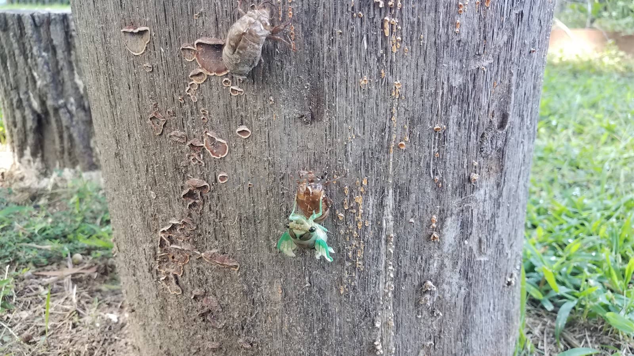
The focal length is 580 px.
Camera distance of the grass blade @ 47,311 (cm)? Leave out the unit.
40.1
